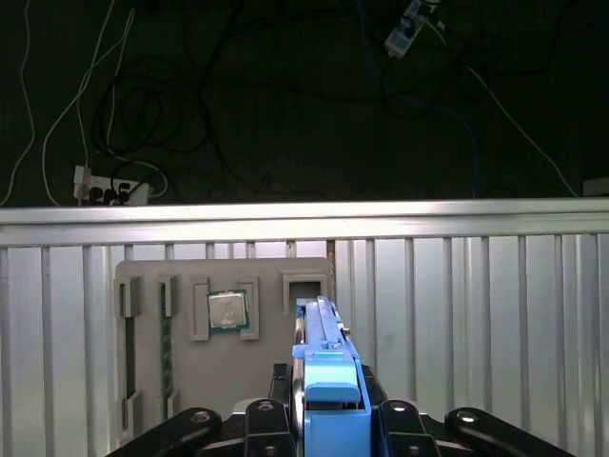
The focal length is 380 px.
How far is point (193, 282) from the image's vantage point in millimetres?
351

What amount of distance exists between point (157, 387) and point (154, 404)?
0.051 feet

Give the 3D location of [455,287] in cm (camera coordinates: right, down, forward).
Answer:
(15.3, 5.4, 38.1)

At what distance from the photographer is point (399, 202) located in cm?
37.8

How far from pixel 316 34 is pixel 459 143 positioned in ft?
1.905

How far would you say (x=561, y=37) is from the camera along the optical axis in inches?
49.04

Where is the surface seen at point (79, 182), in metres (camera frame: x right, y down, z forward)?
(-0.684, -0.156, 1.134)

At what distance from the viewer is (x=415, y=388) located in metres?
0.378

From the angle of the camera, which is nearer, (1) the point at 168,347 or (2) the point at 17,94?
(1) the point at 168,347

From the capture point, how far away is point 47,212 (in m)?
0.359

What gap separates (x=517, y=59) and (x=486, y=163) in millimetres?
361

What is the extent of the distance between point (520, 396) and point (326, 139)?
0.954m

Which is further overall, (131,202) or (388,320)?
(131,202)

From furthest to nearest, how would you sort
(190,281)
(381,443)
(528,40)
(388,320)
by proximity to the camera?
(528,40), (388,320), (190,281), (381,443)

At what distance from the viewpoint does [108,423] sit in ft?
1.190

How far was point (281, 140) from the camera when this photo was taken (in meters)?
1.191

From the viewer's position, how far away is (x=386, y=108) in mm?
1215
